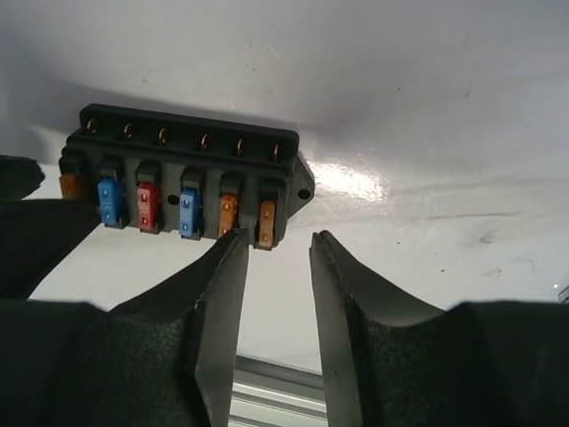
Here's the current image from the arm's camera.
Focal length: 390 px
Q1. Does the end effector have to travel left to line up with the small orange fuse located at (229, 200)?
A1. Yes.

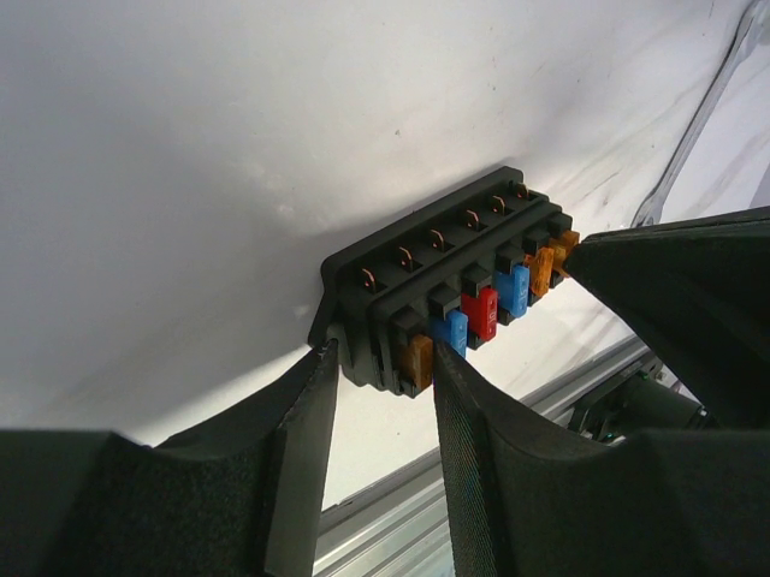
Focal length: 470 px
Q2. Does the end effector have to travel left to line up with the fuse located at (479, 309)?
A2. No.

